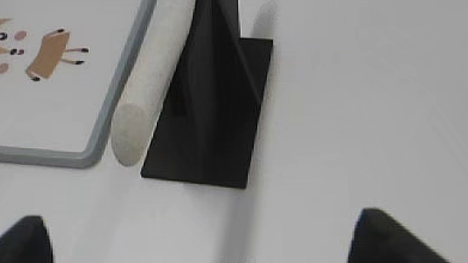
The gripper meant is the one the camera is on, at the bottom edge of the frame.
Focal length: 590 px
To line up with the knife seen at (160, 66), the gripper must shift left.
